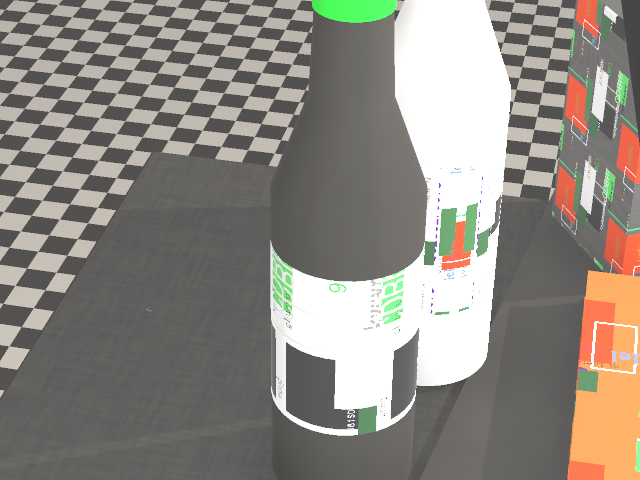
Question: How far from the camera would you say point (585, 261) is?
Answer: It's roughly 0.80 metres from the lens.

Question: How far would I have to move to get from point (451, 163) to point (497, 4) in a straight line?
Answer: I'd say 2.13 metres.

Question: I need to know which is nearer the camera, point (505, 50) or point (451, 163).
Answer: Should be point (451, 163).

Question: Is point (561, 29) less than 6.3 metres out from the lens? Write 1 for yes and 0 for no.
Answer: 1

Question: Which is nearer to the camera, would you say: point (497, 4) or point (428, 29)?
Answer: Point (428, 29).

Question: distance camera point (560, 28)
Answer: I'd say 2.65 metres.

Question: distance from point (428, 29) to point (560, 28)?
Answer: That's roughly 2.07 metres.

